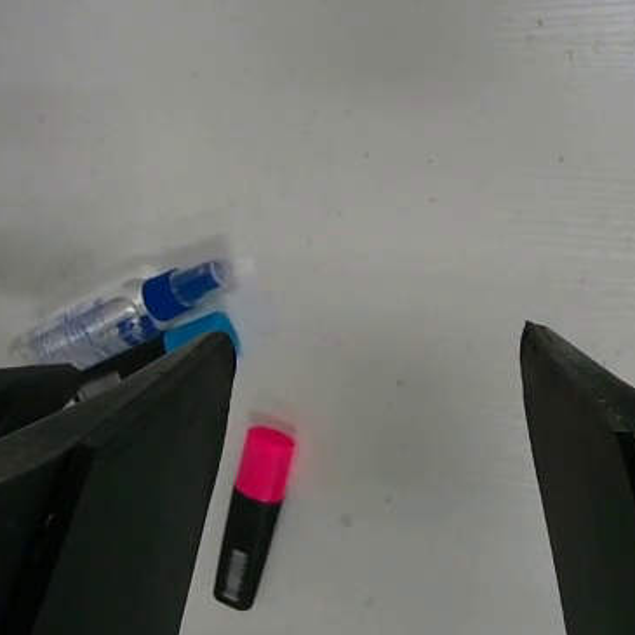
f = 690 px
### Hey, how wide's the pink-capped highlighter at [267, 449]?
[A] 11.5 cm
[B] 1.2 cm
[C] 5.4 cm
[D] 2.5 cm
D

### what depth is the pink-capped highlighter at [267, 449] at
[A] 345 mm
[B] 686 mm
A

